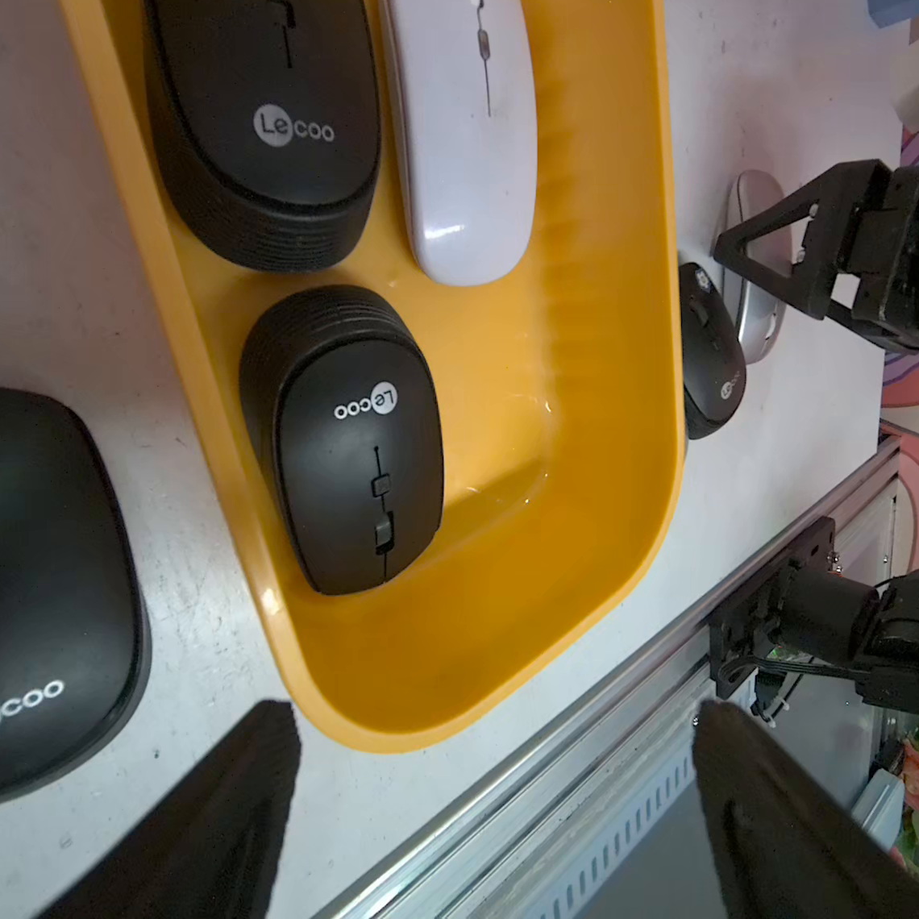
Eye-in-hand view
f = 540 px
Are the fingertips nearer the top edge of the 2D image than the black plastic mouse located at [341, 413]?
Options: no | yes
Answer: no
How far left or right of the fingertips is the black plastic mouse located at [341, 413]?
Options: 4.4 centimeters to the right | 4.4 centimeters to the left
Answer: 4.4 centimeters to the left
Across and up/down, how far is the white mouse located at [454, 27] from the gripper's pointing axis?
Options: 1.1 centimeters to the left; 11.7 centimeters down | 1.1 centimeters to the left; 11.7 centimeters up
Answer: 1.1 centimeters to the left; 11.7 centimeters up
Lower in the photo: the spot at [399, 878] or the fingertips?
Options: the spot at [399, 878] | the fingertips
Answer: the spot at [399, 878]
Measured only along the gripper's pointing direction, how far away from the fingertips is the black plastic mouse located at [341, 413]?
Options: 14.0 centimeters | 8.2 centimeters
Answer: 8.2 centimeters
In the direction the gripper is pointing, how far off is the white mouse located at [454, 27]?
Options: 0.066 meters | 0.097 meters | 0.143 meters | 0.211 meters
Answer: 0.143 meters
